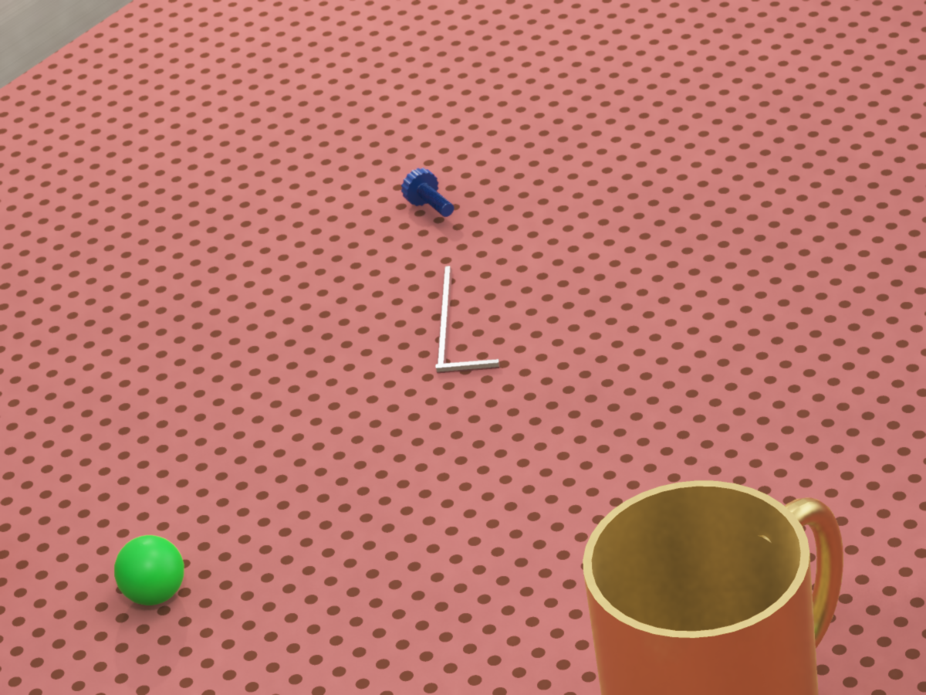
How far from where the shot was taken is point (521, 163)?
1.225 meters

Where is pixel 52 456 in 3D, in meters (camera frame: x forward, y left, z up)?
(1.087, 0.191, -0.051)

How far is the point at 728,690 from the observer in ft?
2.623

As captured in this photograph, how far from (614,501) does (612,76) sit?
0.345 m

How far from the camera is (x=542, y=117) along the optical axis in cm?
125.6

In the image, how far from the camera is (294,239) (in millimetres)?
1198

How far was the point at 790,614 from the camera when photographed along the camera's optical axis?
796 mm

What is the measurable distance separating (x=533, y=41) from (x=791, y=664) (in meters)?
0.588

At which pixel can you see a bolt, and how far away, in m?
[425, 191], 1.193 m

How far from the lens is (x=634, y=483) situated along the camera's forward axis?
1.017m

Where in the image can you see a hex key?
(444, 336)

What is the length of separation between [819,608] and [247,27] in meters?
0.624

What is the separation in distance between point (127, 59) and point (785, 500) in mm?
549

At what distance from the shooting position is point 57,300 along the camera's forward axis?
1.185 metres

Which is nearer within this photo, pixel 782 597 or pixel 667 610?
pixel 782 597

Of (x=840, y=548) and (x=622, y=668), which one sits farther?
(x=840, y=548)

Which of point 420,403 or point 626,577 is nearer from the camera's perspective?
point 626,577

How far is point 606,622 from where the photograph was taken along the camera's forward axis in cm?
80.3

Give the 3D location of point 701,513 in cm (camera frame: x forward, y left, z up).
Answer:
(85.0, -8.6, -6.0)
